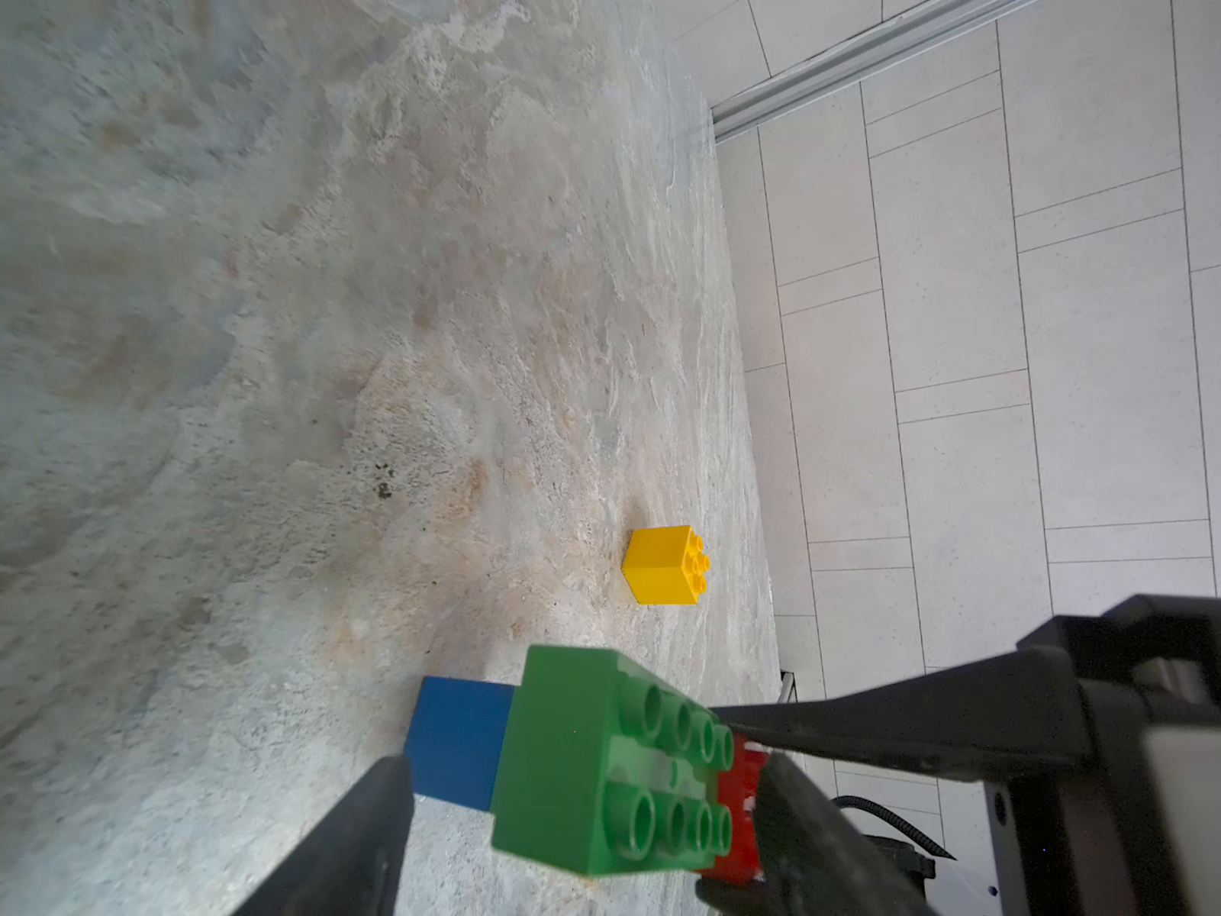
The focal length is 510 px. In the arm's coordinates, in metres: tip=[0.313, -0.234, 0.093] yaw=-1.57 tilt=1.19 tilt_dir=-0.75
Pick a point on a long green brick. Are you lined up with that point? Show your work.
Long green brick: at (585, 761)
Spot straight below the gripper: (583, 771)
Gap right in the picture ~ -0.016 m
Gap up in the picture ~ 0.005 m
Picture right, in the arm's axes = (cos(yaw), sin(yaw)) = (cos(-1.57), sin(-1.57)) = (0.001, -1.000)
Picture up, in the arm's axes = (-sin(yaw), cos(yaw)) = (1.000, 0.001)
Move = gap right * picture right + gap up * picture up = -0.016 * (0.001, -1.000) + 0.005 * (1.000, 0.001) = (0.005, 0.016) m
Target = tip + move = (0.313, -0.234) + (0.005, 0.016) = (0.318, -0.218) m
Length of the move = sqrt(0.005**2 + 0.016**2) = 0.017 m
Lined up (within 0.02 m)? 0.017 < 0.02, so yes
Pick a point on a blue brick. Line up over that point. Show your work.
Blue brick: at (458, 745)
Spot straight below the gripper: (583, 771)
Gap right in the picture ~ 0.028 m, ignoring height (the point only appears left of the landing spot because of the viewpoint)
Gap up in the picture ~ -0.005 m, ignoring height (the point only appears above the landing spot because of the viewpoint)
Picture right, in the arm's axes = (cos(yaw), sin(yaw)) = (cos(-1.57), sin(-1.57)) = (0.001, -1.000)
Picture up, in the arm's axes = (-sin(yaw), cos(yaw)) = (1.000, 0.001)
Move = gap right * picture right + gap up * picture up = 0.028 * (0.001, -1.000) + (-0.005) * (1.000, 0.001) = (-0.005, -0.028) m
Target = tip + move = (0.313, -0.234) + (-0.005, -0.028) = (0.308, -0.262) m
Length of the move = sqrt((-0.005)**2 + (-0.028)**2) = 0.028 m
Lined up before the move (within 0.02 m)? 0.028 >= 0.02, so no
